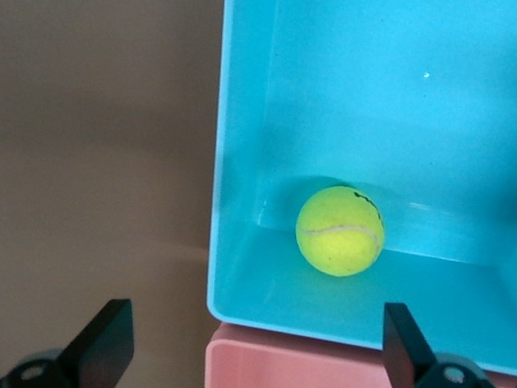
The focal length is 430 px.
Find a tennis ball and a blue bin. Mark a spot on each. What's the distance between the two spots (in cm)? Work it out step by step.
Tennis ball: pixel (341, 231), depth ≈ 29.9 cm
Blue bin: pixel (266, 77), depth ≈ 30.6 cm
Gap across the image ≈ 12.1 cm
Depth gap = 30.6 − 29.9 = 0.7 cm
Straight-line distance = √(gap across the image² + depth gap²) = √(12.1² + 0.7²) = 12.1 cm
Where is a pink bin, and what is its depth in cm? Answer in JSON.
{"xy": [298, 380], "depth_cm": 44.1}
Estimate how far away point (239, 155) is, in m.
0.269
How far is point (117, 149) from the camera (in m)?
0.349
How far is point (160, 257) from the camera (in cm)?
39.3
